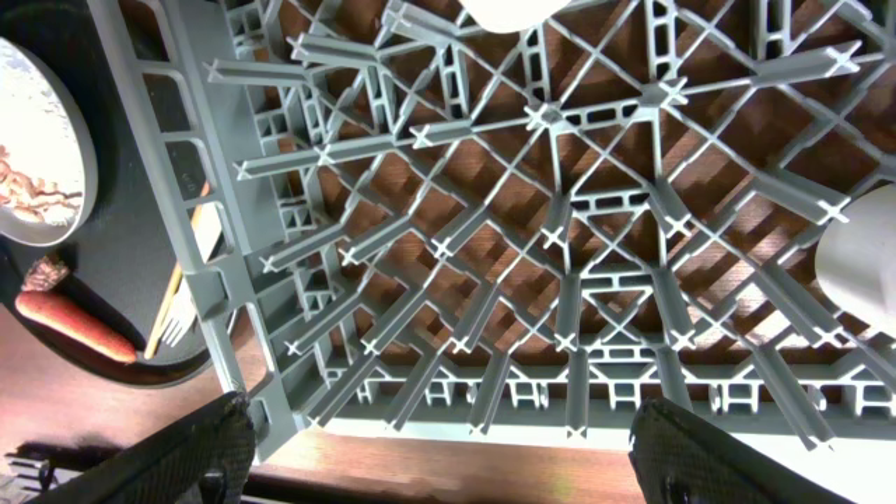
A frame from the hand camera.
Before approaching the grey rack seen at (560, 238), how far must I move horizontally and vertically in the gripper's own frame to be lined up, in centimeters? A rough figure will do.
To center the grey rack seen at (560, 238) on the tool axis, the gripper moves 6 cm right and 2 cm down.
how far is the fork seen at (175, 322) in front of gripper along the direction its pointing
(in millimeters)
Something like 285 mm.
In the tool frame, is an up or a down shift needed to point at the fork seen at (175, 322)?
In the tool frame, the vertical direction toward the fork seen at (175, 322) is down.
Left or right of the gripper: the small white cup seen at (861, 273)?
Right, that's it.
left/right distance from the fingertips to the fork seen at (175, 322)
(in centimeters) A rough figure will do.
Roughly 25 cm left.
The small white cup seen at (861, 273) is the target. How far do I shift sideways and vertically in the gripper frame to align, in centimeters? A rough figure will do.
The gripper should go 19 cm right and 2 cm down.
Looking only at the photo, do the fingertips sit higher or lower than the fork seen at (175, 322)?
The fingertips are lower in the photo.
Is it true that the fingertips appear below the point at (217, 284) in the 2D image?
Yep.
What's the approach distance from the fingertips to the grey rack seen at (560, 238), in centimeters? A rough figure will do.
14 cm from the fingertips.
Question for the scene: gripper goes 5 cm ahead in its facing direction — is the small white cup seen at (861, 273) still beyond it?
yep
